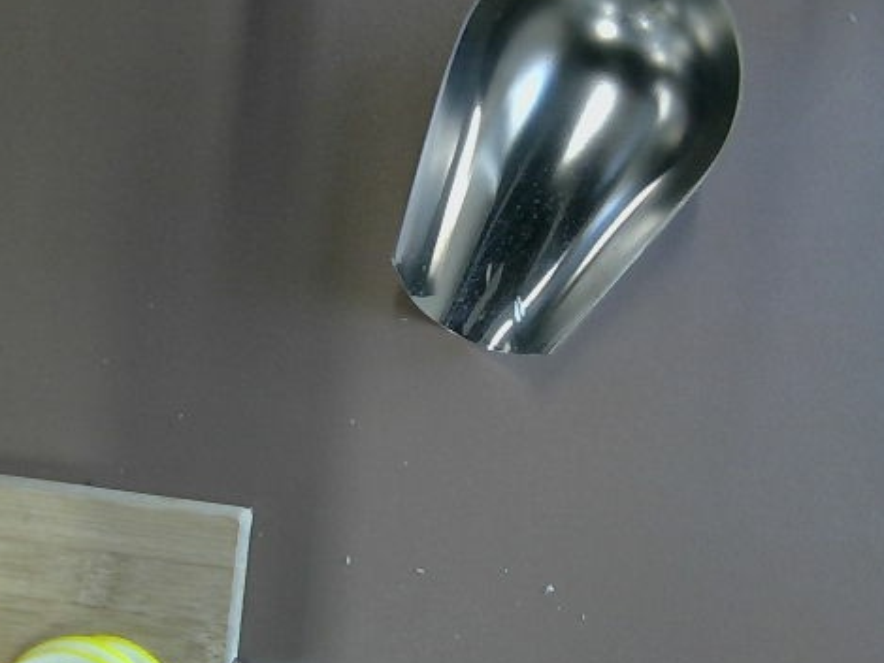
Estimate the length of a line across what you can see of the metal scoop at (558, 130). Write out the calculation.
Actual size ≈ 9.5 cm
Edges: (440, 91), (703, 178)
Size in pixels = √((703 - 440)² + (178 - 91)²) = 277 px
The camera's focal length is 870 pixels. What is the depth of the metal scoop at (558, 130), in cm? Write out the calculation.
Depth = focal length · actual size / size in pixels = 870 · 9.5 / 277 = 29.8 cm
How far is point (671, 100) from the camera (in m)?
0.302
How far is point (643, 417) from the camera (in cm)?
34.2
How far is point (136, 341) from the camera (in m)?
0.340
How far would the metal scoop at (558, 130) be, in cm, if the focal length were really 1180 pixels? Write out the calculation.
Depth = focal length · actual size / size in pixels = 1180 · 9.5 / 277 = 40.5 cm
